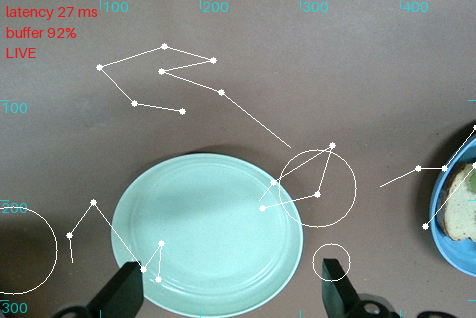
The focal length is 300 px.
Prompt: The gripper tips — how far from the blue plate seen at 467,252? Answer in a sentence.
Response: Distance from the claw tips to the blue plate seen at 467,252 is estimated at 32.9 cm.

